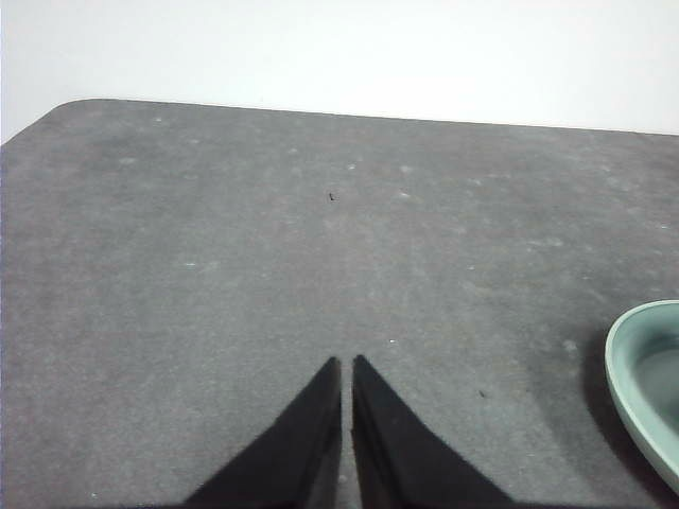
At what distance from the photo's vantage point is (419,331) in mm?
319

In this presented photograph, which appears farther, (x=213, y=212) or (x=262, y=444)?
(x=213, y=212)

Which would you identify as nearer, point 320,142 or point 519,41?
point 320,142

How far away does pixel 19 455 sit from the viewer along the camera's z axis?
221 millimetres

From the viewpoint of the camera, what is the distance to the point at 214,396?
0.259 meters

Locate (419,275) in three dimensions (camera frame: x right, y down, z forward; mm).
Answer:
(56, 16, 375)

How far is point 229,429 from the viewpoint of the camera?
0.243 metres

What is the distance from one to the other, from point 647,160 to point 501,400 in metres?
0.546

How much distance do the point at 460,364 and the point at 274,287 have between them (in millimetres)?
138

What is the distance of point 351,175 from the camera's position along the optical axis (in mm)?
526

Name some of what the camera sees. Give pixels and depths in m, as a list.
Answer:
- green plate (636, 371): 0.305 m

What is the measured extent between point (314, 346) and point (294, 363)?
0.019 m

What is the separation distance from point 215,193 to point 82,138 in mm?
206

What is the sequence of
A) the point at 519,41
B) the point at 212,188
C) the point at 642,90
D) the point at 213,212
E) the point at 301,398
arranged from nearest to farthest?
the point at 301,398 < the point at 213,212 < the point at 212,188 < the point at 519,41 < the point at 642,90

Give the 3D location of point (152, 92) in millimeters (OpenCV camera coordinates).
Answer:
(-268, -223, 666)

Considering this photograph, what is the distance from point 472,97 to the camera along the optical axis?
0.715 meters

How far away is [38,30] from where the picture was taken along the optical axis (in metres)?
0.607

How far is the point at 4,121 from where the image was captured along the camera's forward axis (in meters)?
0.664
